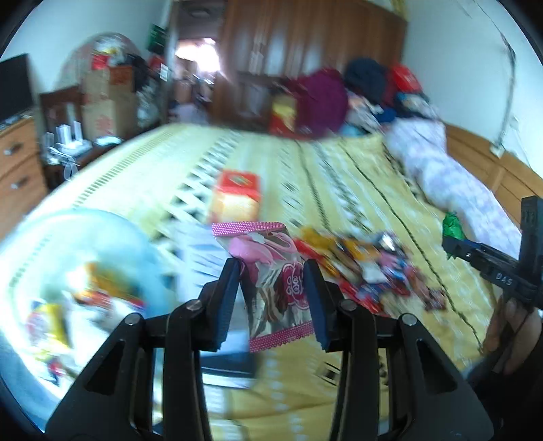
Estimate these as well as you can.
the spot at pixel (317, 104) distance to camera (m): 1.4
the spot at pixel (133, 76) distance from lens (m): 1.2
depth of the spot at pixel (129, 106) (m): 1.2
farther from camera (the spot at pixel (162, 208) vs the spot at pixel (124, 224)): spot at pixel (162, 208)
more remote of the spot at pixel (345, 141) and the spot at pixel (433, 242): spot at pixel (345, 141)
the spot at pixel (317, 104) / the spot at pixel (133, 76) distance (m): 1.6
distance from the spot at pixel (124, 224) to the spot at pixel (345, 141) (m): 1.4
